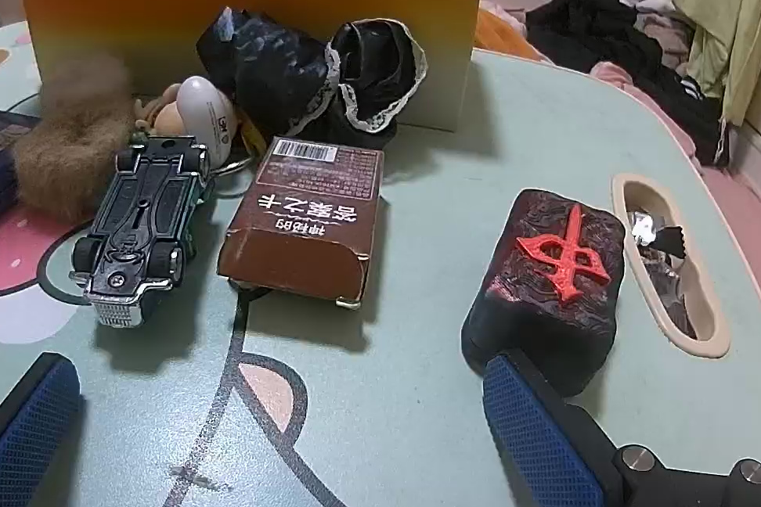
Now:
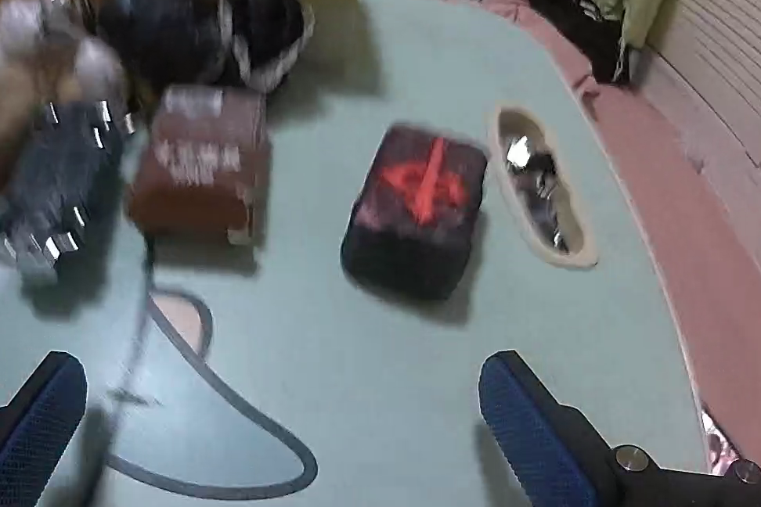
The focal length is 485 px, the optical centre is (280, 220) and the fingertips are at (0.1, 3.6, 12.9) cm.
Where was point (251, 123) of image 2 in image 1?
[368, 176]
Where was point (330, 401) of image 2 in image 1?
[437, 506]
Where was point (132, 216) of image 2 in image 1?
[226, 268]
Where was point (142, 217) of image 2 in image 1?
[238, 270]
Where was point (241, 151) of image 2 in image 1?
[356, 204]
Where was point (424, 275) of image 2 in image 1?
[560, 362]
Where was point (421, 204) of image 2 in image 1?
[562, 279]
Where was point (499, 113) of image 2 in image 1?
[624, 184]
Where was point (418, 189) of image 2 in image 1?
[558, 261]
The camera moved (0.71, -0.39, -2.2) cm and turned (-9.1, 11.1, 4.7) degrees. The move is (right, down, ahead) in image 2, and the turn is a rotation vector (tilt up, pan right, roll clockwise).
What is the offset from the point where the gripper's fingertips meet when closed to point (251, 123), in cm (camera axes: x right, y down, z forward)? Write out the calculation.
In image 1: (368, 176)
Lens distortion: small
Corrected for the turn = (368, 176) rotated by (9.1, -11.1, -4.7) degrees = (267, 94)
Disparity in y = 94 - 123 = -29 px
Pixels from centre = 94 - 220 = -126 px
Depth = (focal length · move down - pixels from centre · move ahead) / disparity = (485 · (-0.39) - (-126) · (-2.2)) / (-29) = (-189.15 - 277.2) / (-29) = -466.35 / (-29) = 16.1 cm
Right of the camera = (x - centre x) · depth / focal length = (251 - 280) · 16.1 / 485 = -1.0 cm
Down from the camera = (y - centre y) · depth / focal length = (123 - 220) · 16.1 / 485 = -3.2 cm
Offset = (right, down, depth) - fingertips = (-1.0, -3.2, 16.1) - (0.1, 3.6, 12.9) = (-1.1, -6.8, 3.2) cm
Would closing now pinch that exact spot? no
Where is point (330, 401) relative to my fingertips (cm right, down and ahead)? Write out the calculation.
In image 1: (437, 506)
Lens distortion: too large to triangulate
Estimated depth ≈ 13.0 cm
Right of the camera ≈ 1.4 cm
Down from the camera ≈ 5.1 cm
Offset = (right, down, depth) - fingertips = (1.4, 5.1, 13.0) - (0.1, 3.6, 12.9) = (1.3, 1.5, 0.1) cm
Would closing now pinch that exact spot? maybe
